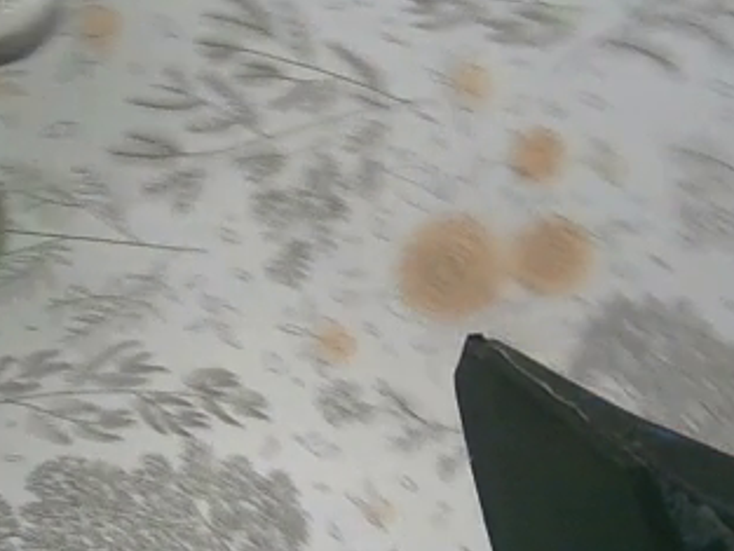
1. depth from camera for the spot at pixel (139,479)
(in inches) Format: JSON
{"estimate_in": 12.7}
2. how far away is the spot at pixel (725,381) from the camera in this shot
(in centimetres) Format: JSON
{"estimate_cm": 39.4}
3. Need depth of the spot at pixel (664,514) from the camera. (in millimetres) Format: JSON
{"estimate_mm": 88}
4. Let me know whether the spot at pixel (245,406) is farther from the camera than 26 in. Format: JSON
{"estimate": false}
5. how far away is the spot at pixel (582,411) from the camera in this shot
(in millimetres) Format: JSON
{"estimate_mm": 112}
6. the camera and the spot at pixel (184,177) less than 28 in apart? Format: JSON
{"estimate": true}
